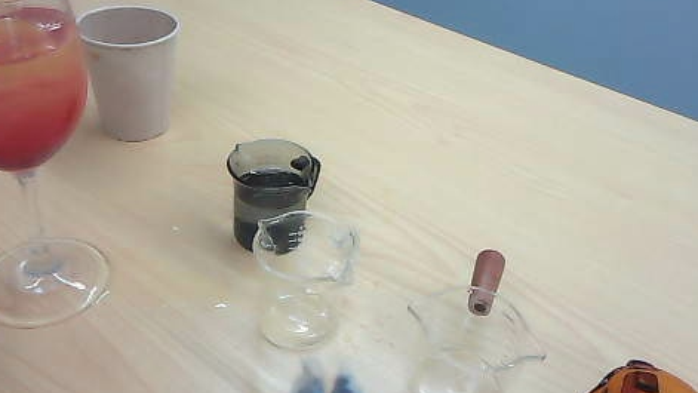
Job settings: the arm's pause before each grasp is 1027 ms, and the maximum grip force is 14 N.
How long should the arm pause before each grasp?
1027 ms
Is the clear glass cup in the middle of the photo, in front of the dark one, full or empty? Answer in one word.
Empty
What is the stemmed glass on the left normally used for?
It is normally used for serving and drinking beverages.
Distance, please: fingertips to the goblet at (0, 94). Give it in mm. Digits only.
288
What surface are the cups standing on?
A light wood-grain tabletop
